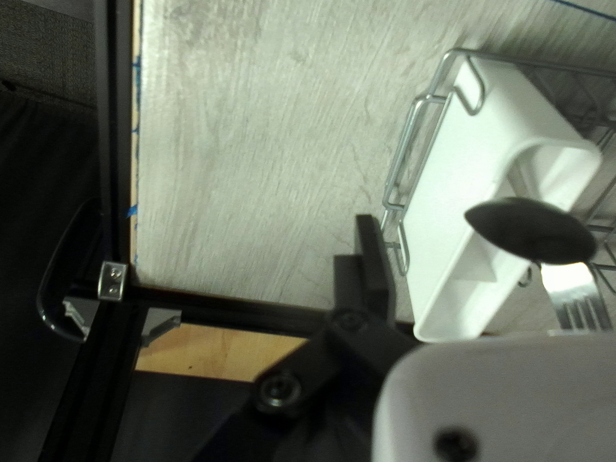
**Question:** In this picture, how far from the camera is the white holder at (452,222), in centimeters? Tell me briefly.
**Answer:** About 24.8 centimetres from the camera.

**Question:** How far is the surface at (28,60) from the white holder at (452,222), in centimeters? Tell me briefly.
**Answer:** Looks like 132.4 centimetres.

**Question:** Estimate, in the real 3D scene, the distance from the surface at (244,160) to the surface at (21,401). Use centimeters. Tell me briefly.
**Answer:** It's about 63.6 centimetres.

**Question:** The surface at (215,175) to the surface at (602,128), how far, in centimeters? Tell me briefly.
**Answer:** That's roughly 27.0 centimetres.

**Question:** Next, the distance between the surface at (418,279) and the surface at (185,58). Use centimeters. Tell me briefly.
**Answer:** approx 19.6 centimetres

